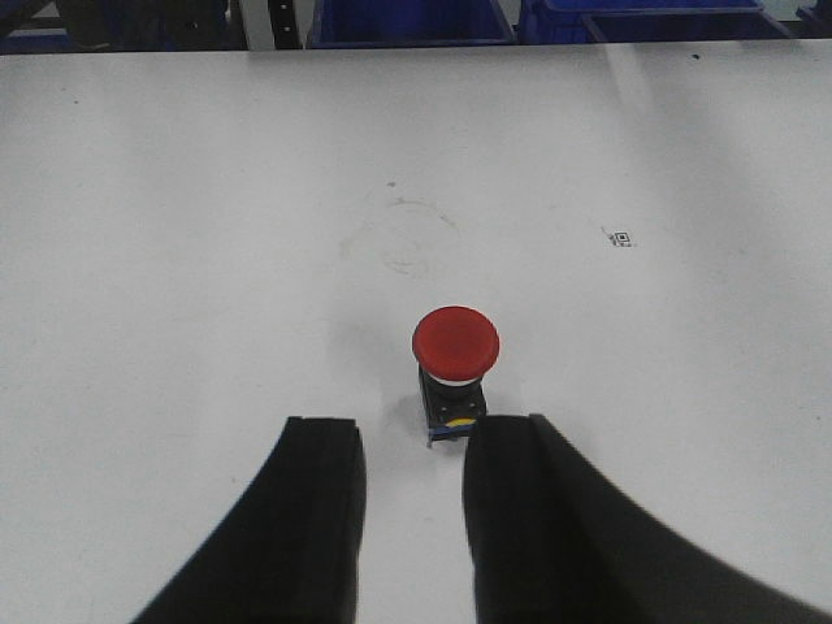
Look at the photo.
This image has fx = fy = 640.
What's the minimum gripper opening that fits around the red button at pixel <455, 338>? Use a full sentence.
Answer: To fit around the red button at pixel <455, 338>, the fingers should spread 38 mm.
